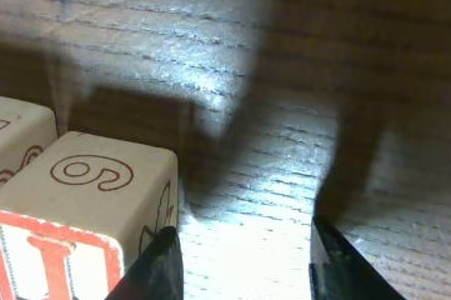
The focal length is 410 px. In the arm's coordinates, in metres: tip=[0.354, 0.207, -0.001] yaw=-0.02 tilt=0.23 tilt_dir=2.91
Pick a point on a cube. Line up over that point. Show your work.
Cube: at (75, 216)
Where the gripper would land: (241, 231)
Error right in the picture ≈ -0.026 m
Error up in the picture ≈ 0.020 m
Picture right, in the arm's axes = (cos(yaw), sin(yaw)) = (cos(-0.02), sin(-0.02)) = (1.000, -0.020)
Picture up, in the arm's axes = (-sin(yaw), cos(yaw)) = (0.020, 1.000)
Move = error right × picture right + error up × picture up = -0.026 × (1.000, -0.020) + 0.020 × (0.020, 1.000) = (-0.026, 0.021) m
Goal = tip + move = (0.354, 0.207) + (-0.026, 0.021) = (0.328, 0.228) m
Distance to move = √((-0.026)² + 0.021²) = 0.033 m
Lined up before the move (within 0.02 m)? 0.033 ≥ 0.02, so no
